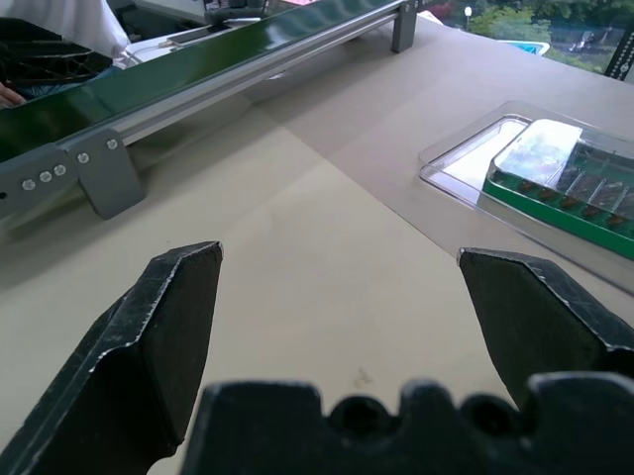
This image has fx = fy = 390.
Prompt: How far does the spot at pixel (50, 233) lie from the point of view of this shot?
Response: Roughly 0.316 m.

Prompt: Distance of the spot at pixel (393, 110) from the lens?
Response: Roughly 0.457 m.

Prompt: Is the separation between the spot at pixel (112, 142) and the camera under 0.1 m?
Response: No.

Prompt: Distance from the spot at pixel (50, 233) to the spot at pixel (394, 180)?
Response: Roughly 0.298 m.

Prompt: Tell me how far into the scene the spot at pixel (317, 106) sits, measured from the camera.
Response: Roughly 0.470 m.

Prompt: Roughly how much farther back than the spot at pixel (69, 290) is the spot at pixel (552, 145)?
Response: Roughly 0.062 m.

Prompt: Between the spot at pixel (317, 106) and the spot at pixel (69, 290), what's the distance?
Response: Roughly 0.328 m.

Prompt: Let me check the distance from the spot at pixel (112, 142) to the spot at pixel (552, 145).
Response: Roughly 0.362 m.

